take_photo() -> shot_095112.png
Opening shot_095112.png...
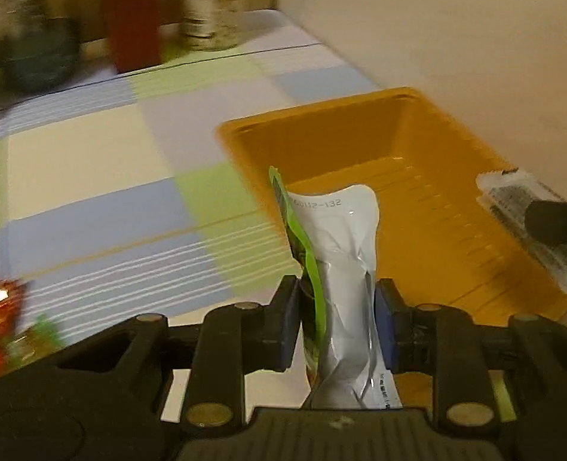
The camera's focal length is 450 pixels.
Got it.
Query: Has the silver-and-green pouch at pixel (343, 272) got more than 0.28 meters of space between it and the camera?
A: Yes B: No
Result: B: No
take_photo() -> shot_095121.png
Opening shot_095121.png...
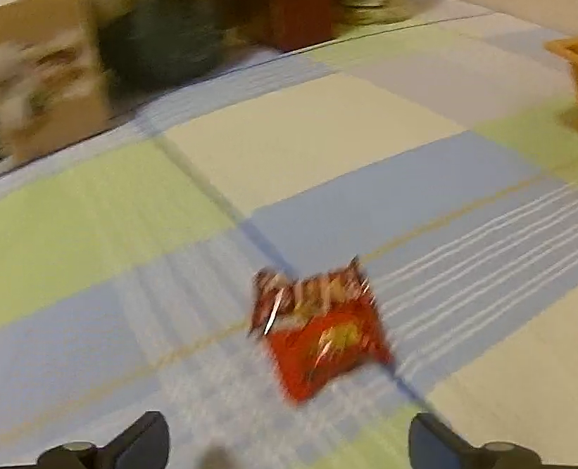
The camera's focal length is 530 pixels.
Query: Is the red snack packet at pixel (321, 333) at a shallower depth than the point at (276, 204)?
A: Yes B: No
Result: A: Yes
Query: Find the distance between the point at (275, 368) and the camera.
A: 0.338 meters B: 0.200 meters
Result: B: 0.200 meters
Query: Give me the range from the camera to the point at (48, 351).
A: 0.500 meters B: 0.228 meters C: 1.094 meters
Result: B: 0.228 meters
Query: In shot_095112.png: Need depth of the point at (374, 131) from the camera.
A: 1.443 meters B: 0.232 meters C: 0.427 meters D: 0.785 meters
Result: C: 0.427 meters
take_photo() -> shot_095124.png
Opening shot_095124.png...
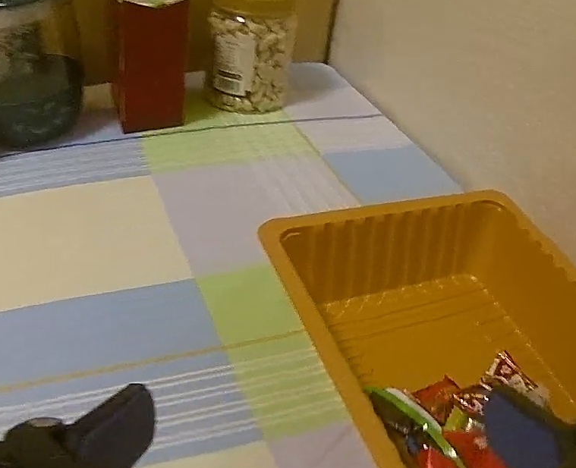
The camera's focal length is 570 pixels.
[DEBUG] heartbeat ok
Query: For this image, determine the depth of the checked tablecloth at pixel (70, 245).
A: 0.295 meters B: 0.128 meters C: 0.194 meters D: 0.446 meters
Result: D: 0.446 meters
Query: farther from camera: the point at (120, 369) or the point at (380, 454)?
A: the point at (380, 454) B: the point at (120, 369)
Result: B: the point at (120, 369)
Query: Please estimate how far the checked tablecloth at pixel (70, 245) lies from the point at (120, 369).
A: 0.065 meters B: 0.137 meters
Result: B: 0.137 meters
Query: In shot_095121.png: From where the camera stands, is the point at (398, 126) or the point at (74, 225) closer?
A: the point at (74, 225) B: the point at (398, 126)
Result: A: the point at (74, 225)
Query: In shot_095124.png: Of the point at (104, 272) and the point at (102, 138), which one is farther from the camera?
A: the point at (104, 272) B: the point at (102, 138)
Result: B: the point at (102, 138)
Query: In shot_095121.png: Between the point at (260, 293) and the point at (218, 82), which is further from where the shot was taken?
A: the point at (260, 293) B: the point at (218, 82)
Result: B: the point at (218, 82)
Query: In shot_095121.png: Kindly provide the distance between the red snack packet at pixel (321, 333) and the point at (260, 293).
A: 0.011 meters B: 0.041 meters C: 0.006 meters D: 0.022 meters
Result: B: 0.041 meters
